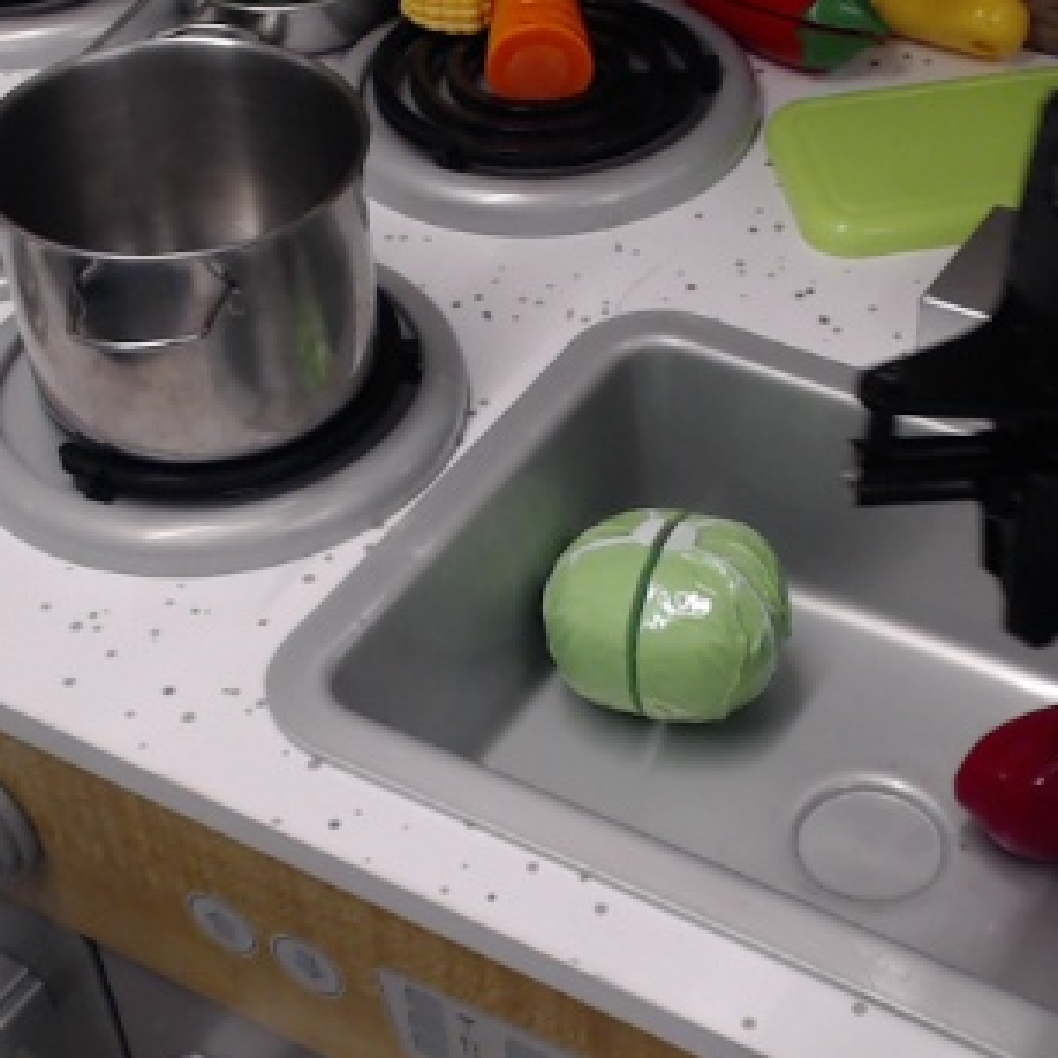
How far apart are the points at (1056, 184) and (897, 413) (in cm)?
5.3
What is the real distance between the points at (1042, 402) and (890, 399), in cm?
3.0
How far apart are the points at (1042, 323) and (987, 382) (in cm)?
1.8
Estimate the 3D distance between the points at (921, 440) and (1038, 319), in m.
0.033
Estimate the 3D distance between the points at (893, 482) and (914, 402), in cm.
2.1
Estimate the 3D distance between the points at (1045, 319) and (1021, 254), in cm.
2.0
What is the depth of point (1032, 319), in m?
0.424
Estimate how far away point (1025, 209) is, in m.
0.425
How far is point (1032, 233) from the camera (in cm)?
42.2
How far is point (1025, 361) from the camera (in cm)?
41.8
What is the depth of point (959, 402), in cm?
40.9
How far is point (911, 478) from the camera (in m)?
0.425
